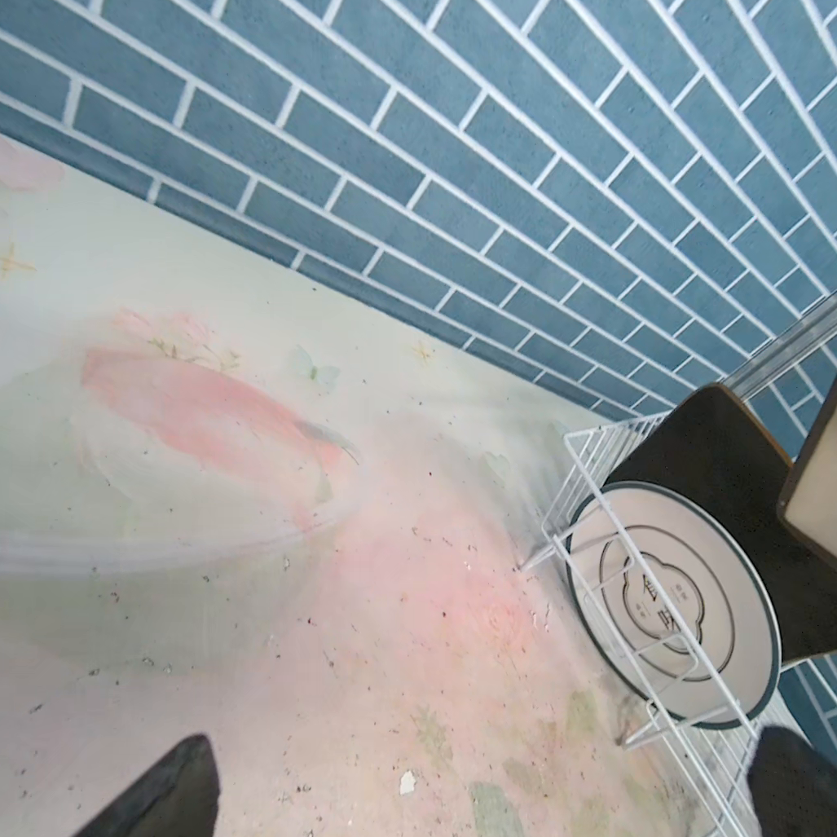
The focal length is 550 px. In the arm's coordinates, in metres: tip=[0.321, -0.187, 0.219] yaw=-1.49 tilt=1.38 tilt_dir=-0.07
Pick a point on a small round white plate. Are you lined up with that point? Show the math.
Small round white plate: at (702, 570)
Spot straight below the gripper: below the picture
Gap right in the picture ≈ 0.254 m
Gap up in the picture ≈ 0.192 m
Picture right, in the arm's axes = (cos(yaw), sin(yaw)) = (cos(-1.49), sin(-1.49)) = (0.081, -0.997)
Picture up, in the arm's axes = (-sin(yaw), cos(yaw)) = (0.997, 0.081)
Move = gap right × picture right + gap up × picture up = 0.254 × (0.081, -0.997) + 0.192 × (0.997, 0.081) = (0.212, -0.238) m
Goal = tip + move = (0.321, -0.187) + (0.212, -0.238) = (0.533, -0.425) m
Length of the move = √(0.212² + (-0.238)²) = 0.319 m
Lined up (within 0.02 m)? 0.319 ≥ 0.02, so no
